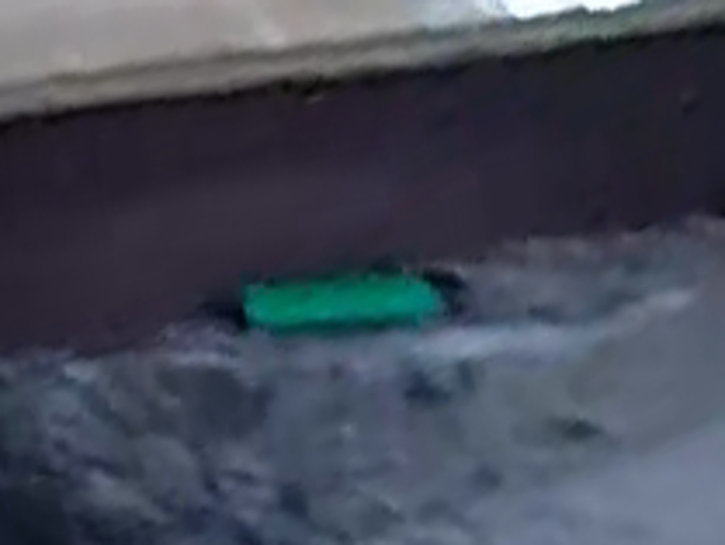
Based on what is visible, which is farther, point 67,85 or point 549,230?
point 549,230

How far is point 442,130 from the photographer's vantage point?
66.3cm

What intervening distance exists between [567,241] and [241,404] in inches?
5.80

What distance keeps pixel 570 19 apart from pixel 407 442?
14.7 cm

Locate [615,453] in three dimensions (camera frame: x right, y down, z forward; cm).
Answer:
(8.1, 5.8, 65.0)

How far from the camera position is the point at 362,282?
71.1 centimetres

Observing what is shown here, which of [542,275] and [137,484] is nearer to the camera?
[137,484]

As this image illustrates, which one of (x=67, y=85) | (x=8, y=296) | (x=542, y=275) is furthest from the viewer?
(x=542, y=275)

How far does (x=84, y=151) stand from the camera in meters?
0.605

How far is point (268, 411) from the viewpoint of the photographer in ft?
2.153

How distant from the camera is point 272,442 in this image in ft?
2.109

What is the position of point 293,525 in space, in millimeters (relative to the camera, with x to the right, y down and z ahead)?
(-21, 75, 605)

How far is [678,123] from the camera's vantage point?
723 millimetres

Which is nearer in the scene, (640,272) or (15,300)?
(15,300)

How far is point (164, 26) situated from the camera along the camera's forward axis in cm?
59.6

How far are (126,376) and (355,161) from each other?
106mm

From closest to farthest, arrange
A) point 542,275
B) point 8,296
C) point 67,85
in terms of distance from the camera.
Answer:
1. point 67,85
2. point 8,296
3. point 542,275

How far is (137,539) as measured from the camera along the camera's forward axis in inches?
23.56

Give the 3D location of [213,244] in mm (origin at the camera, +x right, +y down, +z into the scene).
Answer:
(-48, -9, 654)

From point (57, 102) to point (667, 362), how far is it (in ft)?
0.761

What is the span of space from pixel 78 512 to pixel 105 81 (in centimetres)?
13.0

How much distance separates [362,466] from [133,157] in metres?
0.120

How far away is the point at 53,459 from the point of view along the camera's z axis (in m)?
0.637
